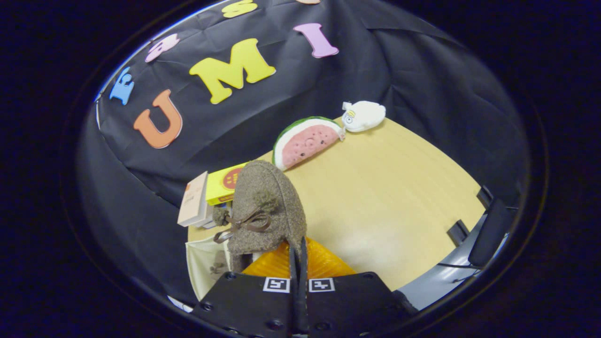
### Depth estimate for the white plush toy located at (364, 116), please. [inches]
20.8 inches.

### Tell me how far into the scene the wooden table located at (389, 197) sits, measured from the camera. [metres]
0.370 metres.

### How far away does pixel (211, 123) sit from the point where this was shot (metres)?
0.624 metres.

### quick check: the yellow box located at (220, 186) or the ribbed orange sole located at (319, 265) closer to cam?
The ribbed orange sole.

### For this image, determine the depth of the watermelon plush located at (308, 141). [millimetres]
534 millimetres.

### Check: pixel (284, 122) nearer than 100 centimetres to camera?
Yes.

